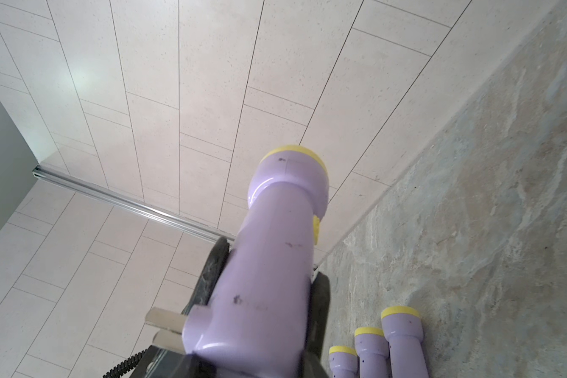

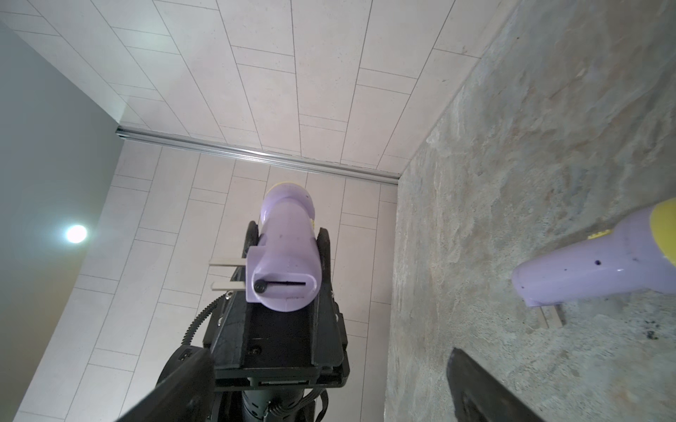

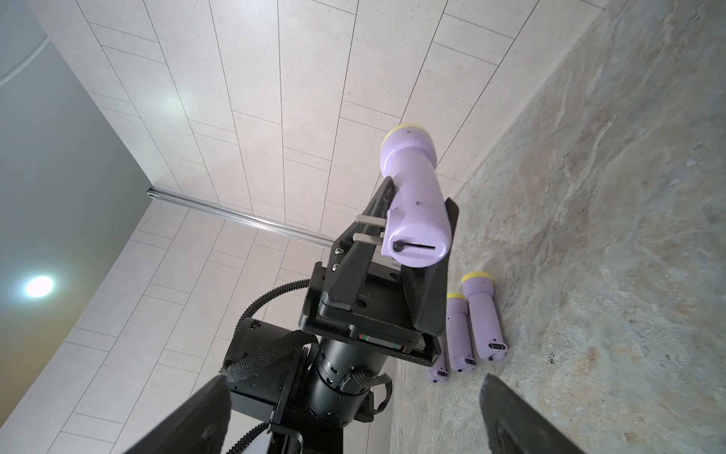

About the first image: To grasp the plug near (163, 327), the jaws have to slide left.
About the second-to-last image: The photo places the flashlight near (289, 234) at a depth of 0.14 metres.
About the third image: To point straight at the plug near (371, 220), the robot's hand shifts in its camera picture up.
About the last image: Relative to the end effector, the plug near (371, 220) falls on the right.
